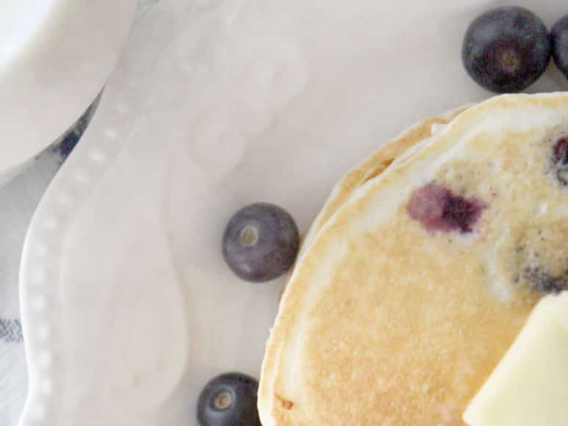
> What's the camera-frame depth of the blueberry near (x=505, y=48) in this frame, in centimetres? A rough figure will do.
~29cm.
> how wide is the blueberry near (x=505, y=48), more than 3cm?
No.
